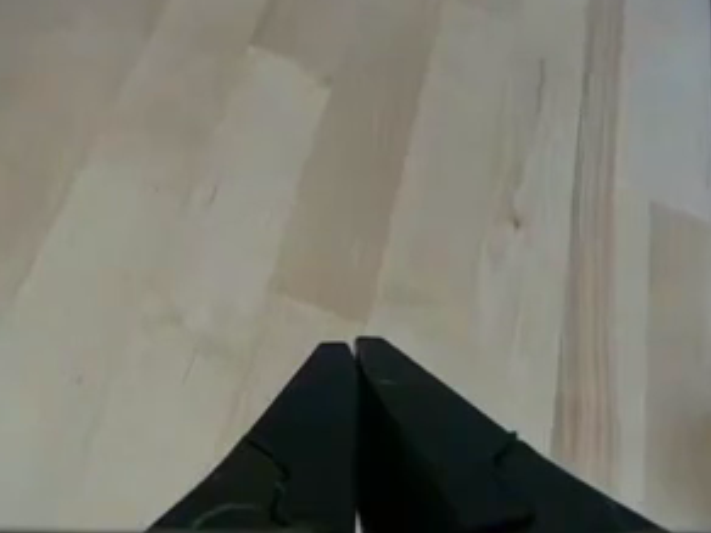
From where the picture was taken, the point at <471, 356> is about 37.1 centimetres away.
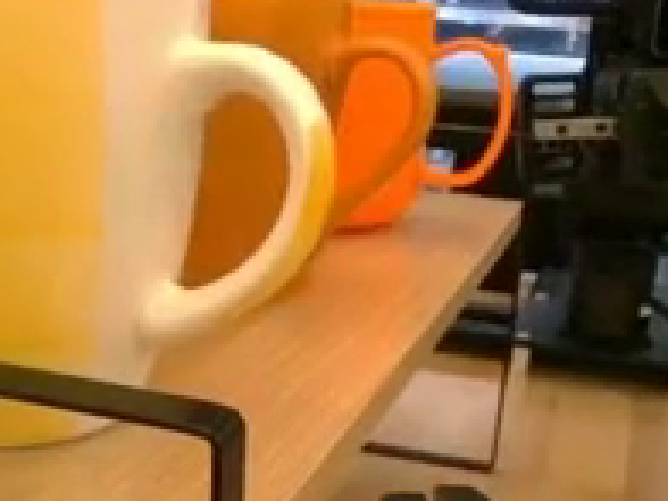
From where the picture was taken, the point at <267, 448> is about 23.7 centimetres away.
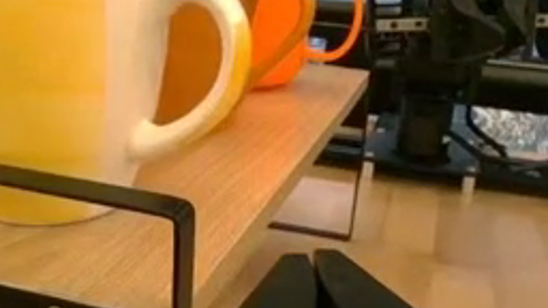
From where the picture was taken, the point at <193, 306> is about 19.5 centimetres away.
